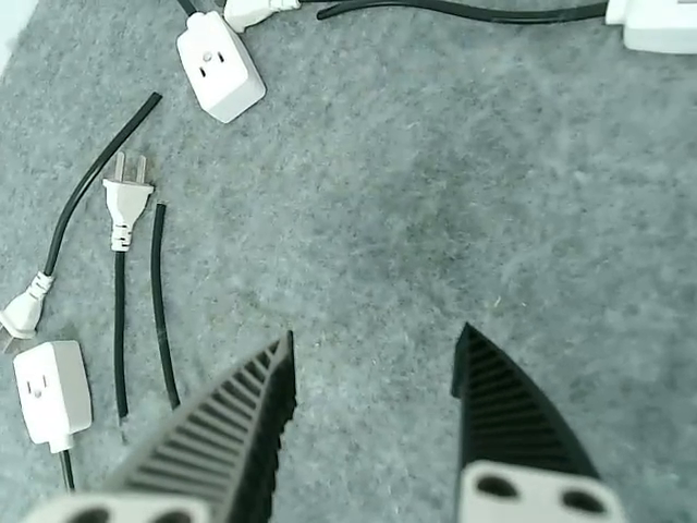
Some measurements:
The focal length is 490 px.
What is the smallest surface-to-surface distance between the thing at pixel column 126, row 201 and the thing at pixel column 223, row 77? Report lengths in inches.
2 in
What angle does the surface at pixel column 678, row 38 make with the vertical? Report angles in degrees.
6°
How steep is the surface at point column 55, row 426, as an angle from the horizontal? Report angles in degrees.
16°
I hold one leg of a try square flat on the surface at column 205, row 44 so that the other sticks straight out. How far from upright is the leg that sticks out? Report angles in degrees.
3°
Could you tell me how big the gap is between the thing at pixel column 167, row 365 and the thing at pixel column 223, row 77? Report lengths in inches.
2 in
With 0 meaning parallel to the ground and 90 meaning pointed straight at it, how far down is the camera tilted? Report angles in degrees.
66°
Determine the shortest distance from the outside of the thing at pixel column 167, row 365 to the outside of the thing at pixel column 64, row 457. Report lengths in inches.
3 in
